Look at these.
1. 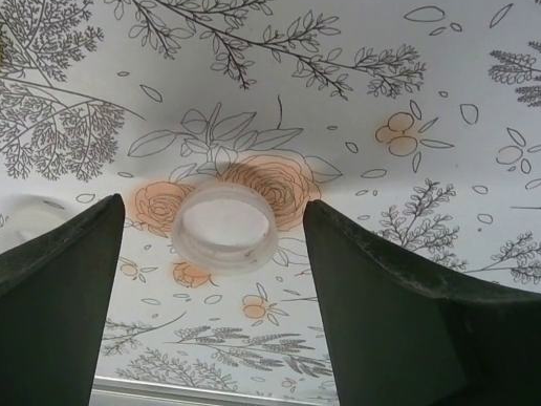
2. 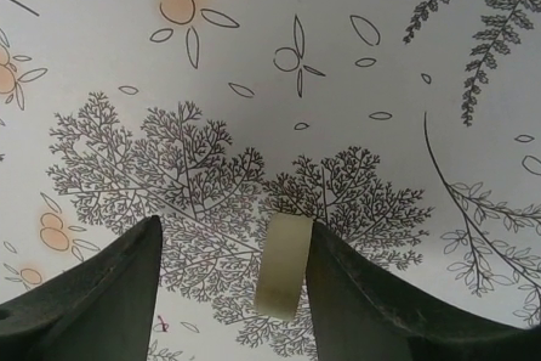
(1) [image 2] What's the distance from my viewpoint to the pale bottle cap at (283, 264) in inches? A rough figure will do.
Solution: Roughly 5 inches from the viewpoint.
